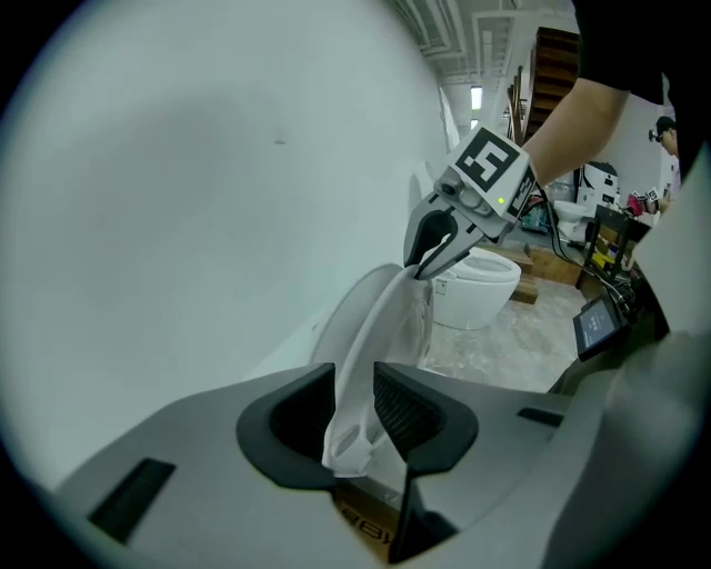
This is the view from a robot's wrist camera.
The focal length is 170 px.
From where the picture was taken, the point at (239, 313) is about 11 inches away.
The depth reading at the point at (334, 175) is 17 inches.
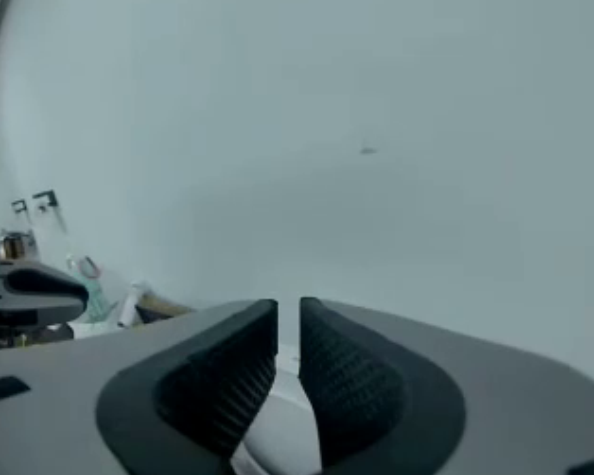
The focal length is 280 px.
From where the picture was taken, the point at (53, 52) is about 32 inches away.
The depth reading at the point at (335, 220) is 21 inches.
